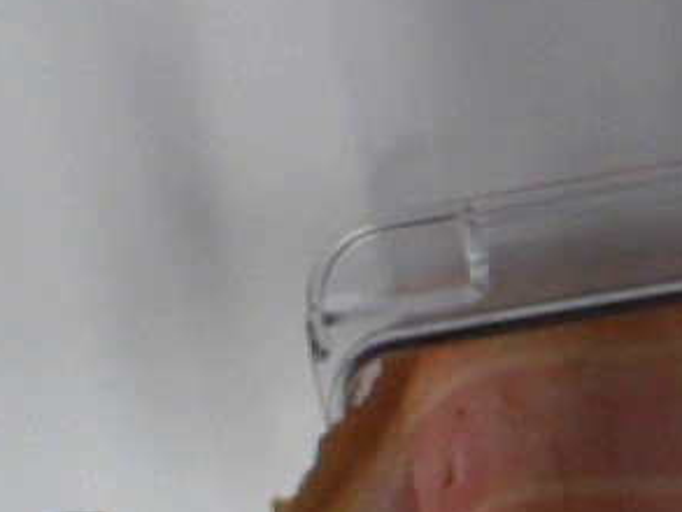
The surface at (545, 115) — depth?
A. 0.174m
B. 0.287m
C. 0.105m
A.
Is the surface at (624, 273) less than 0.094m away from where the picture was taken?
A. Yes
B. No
B.
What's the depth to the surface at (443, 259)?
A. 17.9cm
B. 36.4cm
A.
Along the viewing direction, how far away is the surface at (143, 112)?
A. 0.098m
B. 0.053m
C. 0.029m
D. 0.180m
D.
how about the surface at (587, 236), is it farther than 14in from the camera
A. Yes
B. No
B.
